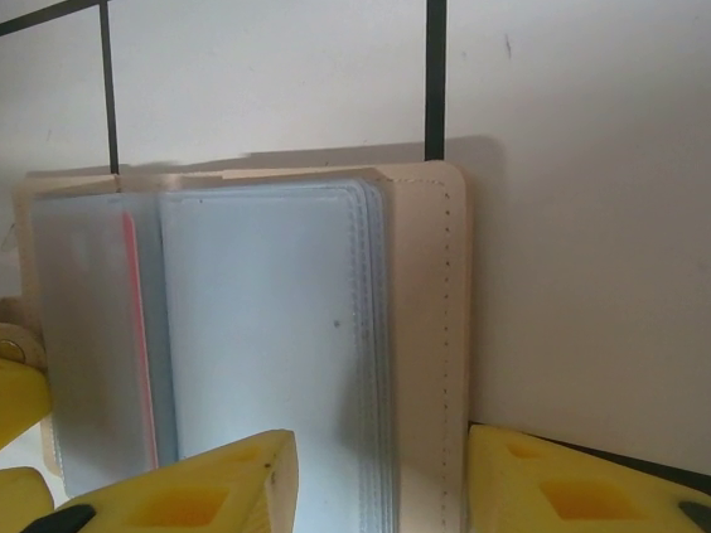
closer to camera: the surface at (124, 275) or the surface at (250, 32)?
surface at (250, 32)
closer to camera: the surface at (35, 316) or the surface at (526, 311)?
surface at (526, 311)
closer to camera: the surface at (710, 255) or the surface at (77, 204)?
surface at (710, 255)
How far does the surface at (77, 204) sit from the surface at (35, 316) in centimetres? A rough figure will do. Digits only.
5
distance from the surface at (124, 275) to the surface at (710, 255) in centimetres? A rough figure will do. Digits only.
13
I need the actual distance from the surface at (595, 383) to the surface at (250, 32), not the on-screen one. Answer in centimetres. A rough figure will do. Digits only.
10
